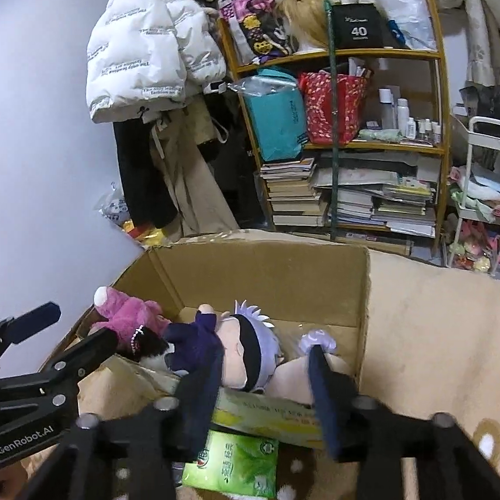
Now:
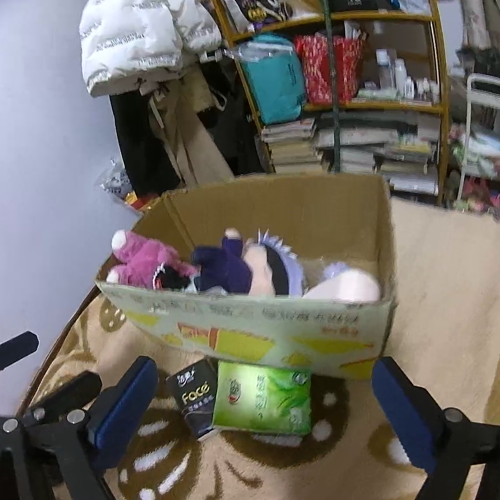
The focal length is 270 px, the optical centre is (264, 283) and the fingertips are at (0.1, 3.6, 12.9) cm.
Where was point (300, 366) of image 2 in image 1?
[269, 436]
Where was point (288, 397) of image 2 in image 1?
[254, 465]
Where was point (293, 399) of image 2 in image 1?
[259, 467]
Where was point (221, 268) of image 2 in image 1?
[192, 347]
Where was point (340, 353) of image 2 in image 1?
[305, 433]
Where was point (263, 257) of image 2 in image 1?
[236, 332]
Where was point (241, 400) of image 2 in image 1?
[208, 465]
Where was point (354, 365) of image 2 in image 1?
[319, 442]
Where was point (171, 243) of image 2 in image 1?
[153, 298]
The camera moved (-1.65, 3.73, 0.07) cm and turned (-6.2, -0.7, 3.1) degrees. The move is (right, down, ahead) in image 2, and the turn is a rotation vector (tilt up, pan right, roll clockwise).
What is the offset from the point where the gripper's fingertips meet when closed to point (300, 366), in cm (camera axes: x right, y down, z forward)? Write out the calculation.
In image 1: (269, 436)
Lens distortion: too large to triangulate
Estimated depth ~ 21.0 cm
Right of the camera ~ 2.9 cm
Down from the camera ~ 6.8 cm
Offset = (right, down, depth) - fingertips = (2.9, 6.8, 21.0) - (0.1, 3.6, 12.9) = (2.8, 3.2, 8.1) cm
Between the fingers? no
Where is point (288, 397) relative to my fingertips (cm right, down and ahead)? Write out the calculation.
In image 1: (254, 465)
Lens distortion: too large to triangulate
Estimated depth ~ 19.3 cm
Right of the camera ~ 1.8 cm
Down from the camera ~ 8.7 cm
Offset = (right, down, depth) - fingertips = (1.8, 8.7, 19.3) - (0.1, 3.6, 12.9) = (1.7, 5.1, 6.4) cm
Between the fingers? no
